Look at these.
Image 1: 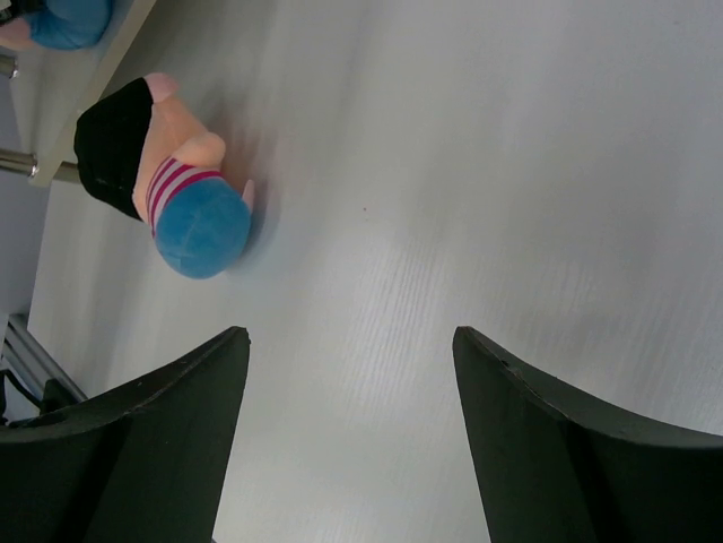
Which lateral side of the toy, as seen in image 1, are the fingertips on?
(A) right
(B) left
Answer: A
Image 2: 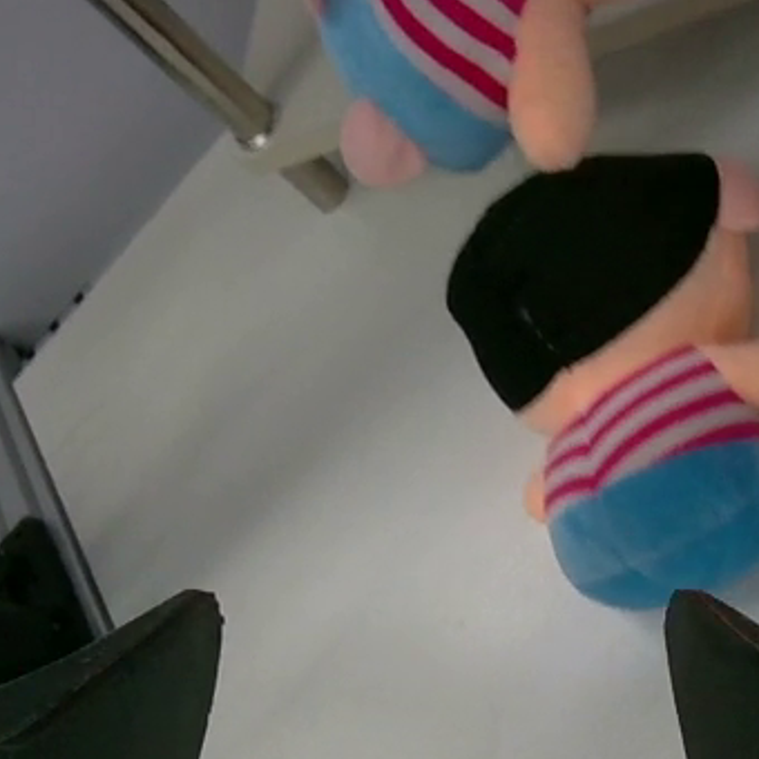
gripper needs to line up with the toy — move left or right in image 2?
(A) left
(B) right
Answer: B
